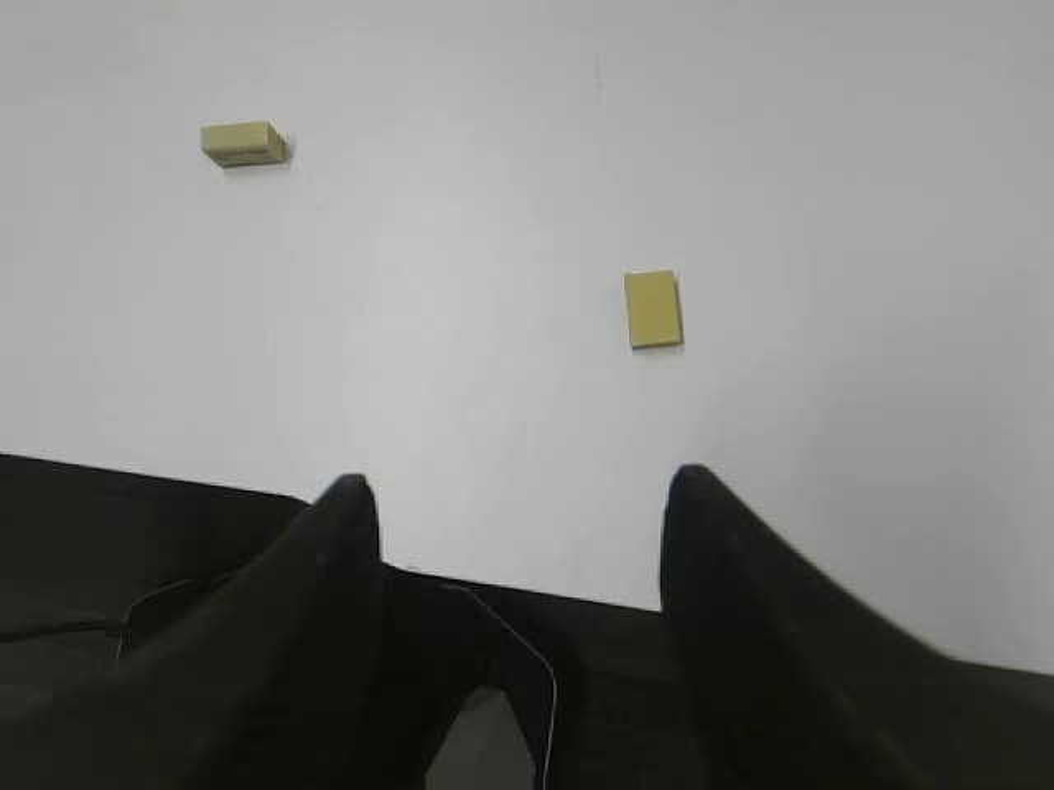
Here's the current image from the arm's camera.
### Before the grasp: does the small yellowish eraser seen at 652,305 fit within a 4 centimetres grip aperture?
Yep.

### Longest side of the small yellowish eraser seen at 652,305 — how long?
3.3 centimetres.

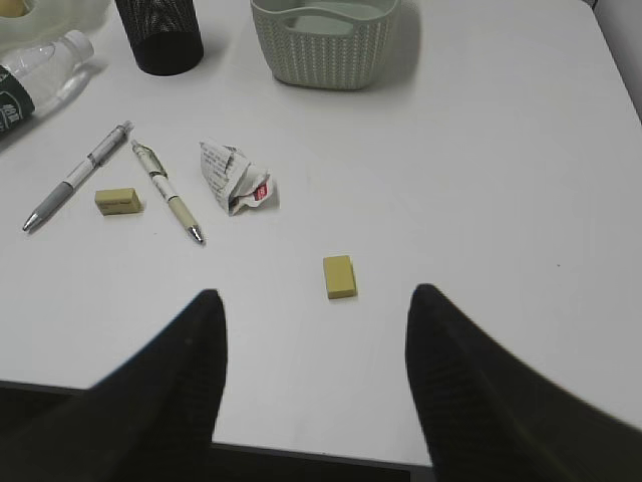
### Before the grasp: does the yellow eraser seen at 337,266 fit within a 4 centimetres grip aperture?
Yep.

### Longest side of the yellow eraser seen at 337,266 — how long?
3.4 centimetres.

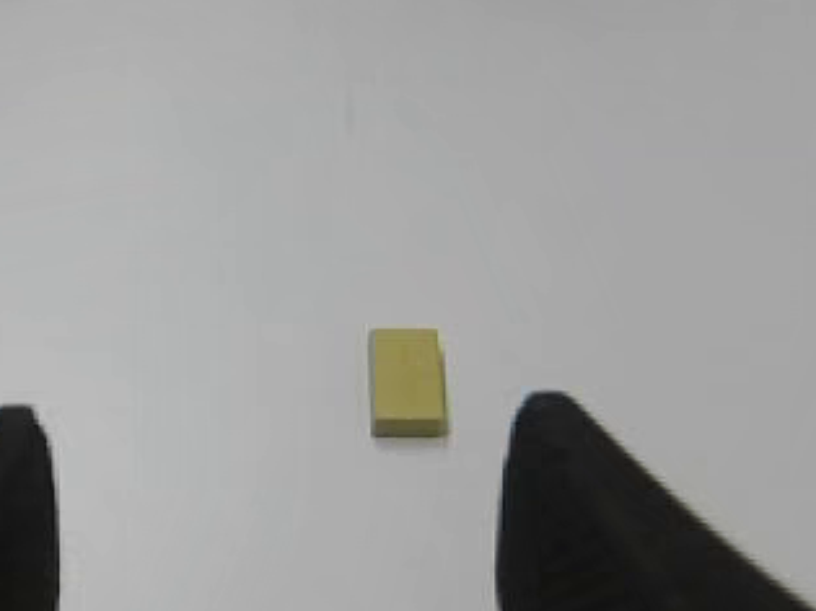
### Before the grasp: does the eraser seen at 405,358 fit within a 5 centimetres grip aperture?
Yep.

### Longest side of the eraser seen at 405,358 — how long?
3.3 centimetres.

